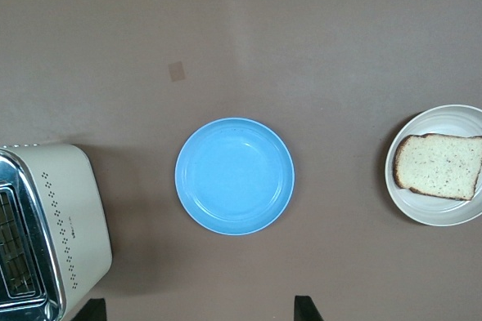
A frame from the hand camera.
gripper nearer the blue plate at (235, 171) vs the toaster at (32, 196)	the toaster
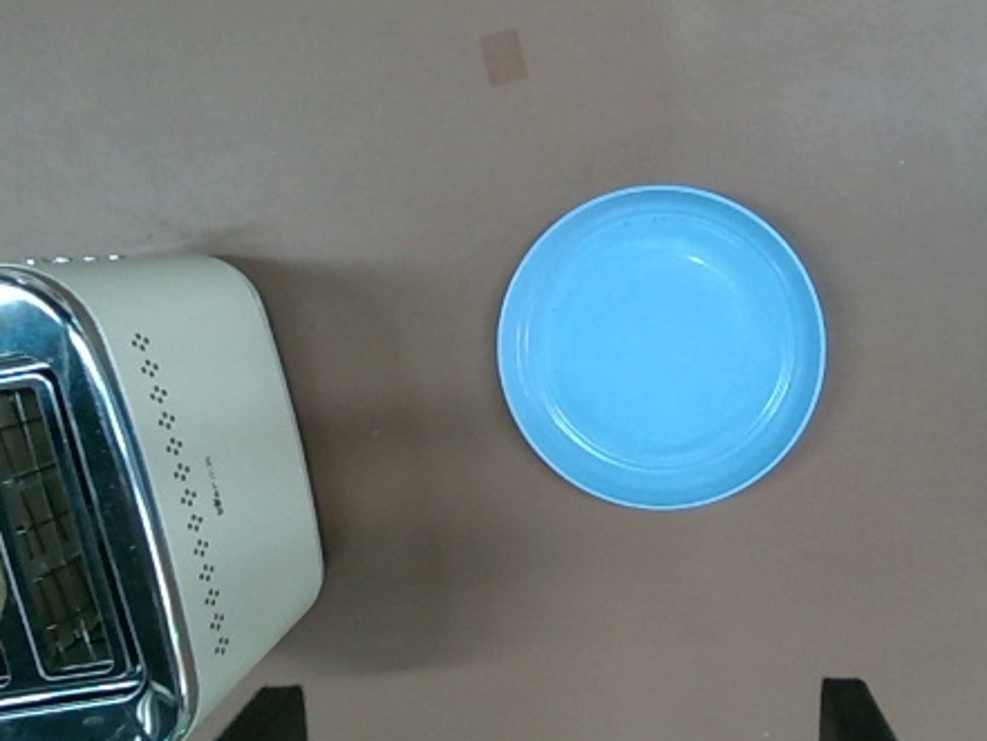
gripper nearer the toaster at (104, 397) vs the blue plate at (659, 323)	the toaster
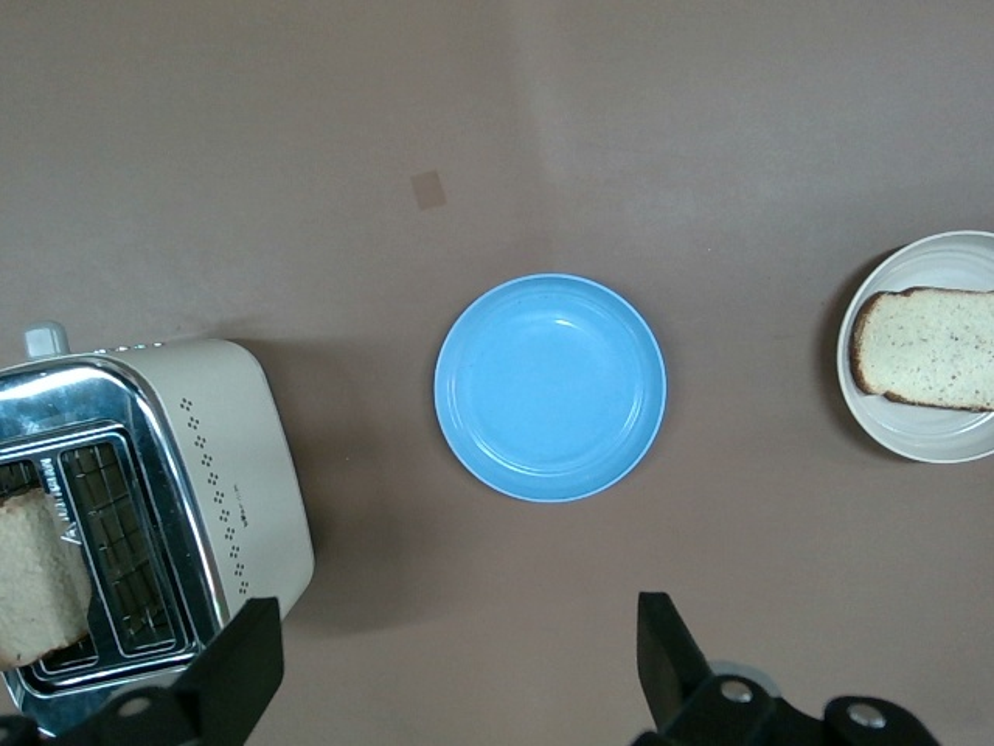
gripper nearer the blue plate at (550, 373) vs the toaster at (152, 443)	the toaster
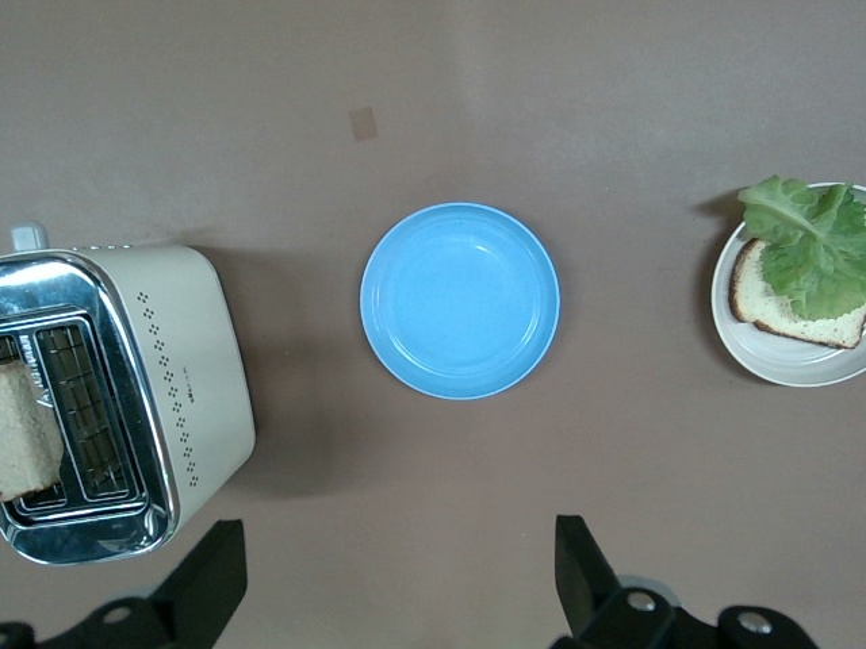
gripper nearer the toaster at (122, 331) vs the blue plate at (458, 284)	the toaster
